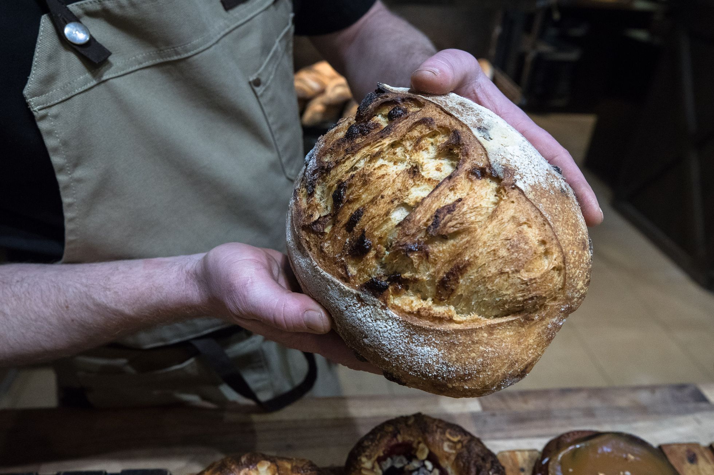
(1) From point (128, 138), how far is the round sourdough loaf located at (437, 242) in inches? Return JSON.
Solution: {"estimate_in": 10.3}
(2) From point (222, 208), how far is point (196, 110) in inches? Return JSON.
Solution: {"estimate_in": 3.6}
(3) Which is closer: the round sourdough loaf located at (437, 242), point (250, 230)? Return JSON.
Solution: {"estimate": "round sourdough loaf located at (437, 242)"}
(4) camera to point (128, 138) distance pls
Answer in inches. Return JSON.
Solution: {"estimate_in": 19.7}
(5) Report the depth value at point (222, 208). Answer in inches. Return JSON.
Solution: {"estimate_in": 22.6}
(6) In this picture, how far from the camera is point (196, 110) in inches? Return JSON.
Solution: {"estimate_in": 21.1}
